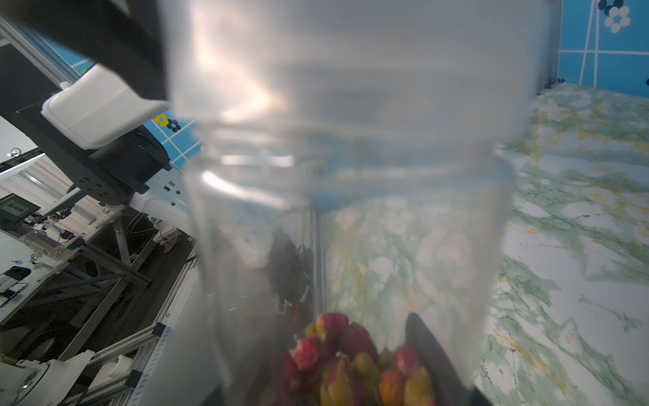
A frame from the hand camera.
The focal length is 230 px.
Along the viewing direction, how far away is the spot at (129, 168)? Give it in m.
It's about 0.300 m away.
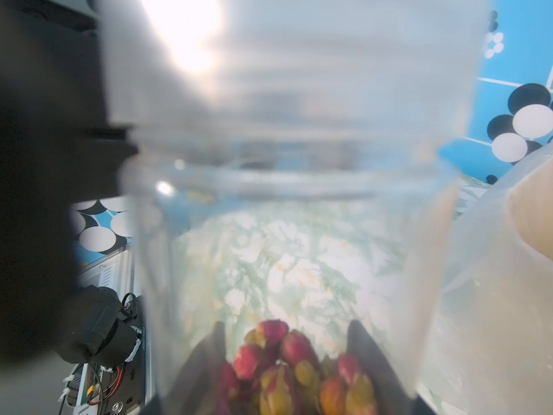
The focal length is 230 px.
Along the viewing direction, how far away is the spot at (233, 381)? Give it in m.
It's about 0.067 m away.
